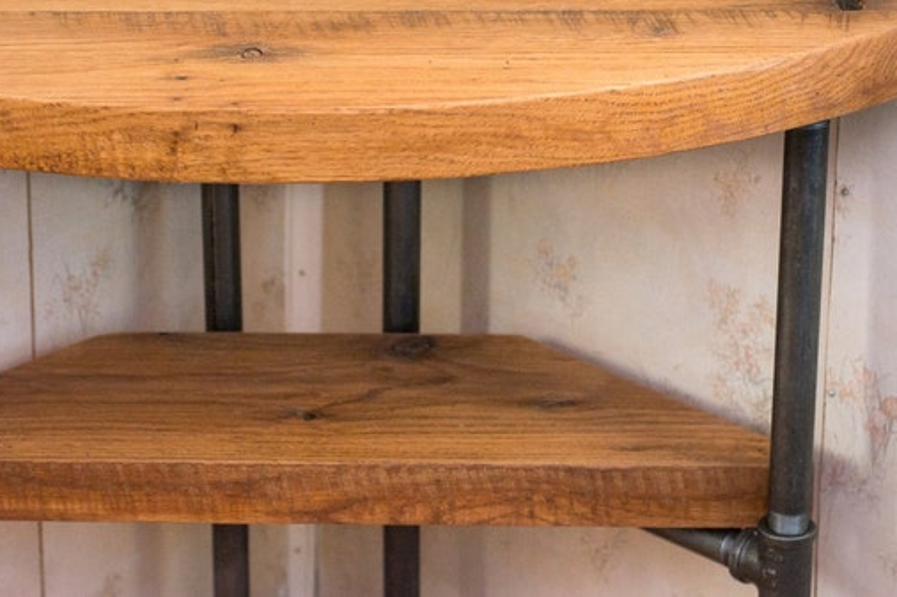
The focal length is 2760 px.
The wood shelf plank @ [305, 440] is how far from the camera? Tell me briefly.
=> Looks like 6.1 ft.
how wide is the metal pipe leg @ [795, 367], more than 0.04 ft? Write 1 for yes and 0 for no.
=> 1
